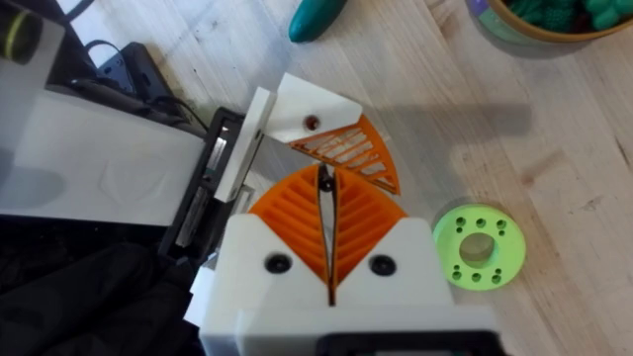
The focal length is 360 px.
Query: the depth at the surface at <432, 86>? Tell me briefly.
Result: Roughly 36.5 centimeters from the viewpoint.
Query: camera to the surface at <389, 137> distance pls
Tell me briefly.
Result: Depth: 38.2 centimeters.
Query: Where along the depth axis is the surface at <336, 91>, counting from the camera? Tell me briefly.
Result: 38.5 centimeters, roughly.
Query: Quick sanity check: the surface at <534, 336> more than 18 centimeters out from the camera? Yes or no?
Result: yes
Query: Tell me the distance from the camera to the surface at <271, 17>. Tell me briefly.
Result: It's about 38.7 centimeters away.
